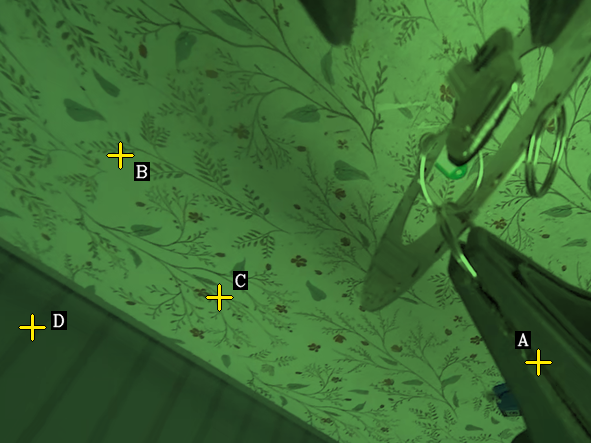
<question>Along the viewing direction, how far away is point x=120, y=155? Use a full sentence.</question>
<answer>The estimated depth of point x=120, y=155 from the camera is 0.476 m.</answer>
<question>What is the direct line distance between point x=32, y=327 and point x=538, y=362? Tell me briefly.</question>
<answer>Straight-line distance, point x=32, y=327 to point x=538, y=362: 0.624 m.</answer>
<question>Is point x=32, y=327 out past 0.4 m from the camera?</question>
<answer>yes</answer>
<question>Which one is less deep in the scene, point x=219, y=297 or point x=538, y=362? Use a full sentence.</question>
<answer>In the comparison between point x=219, y=297 and point x=538, y=362, the closer to the camera is point x=538, y=362.</answer>
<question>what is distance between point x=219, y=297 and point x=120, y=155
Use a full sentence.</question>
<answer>distance from point x=219, y=297 to point x=120, y=155 is roughly 0.177 m</answer>
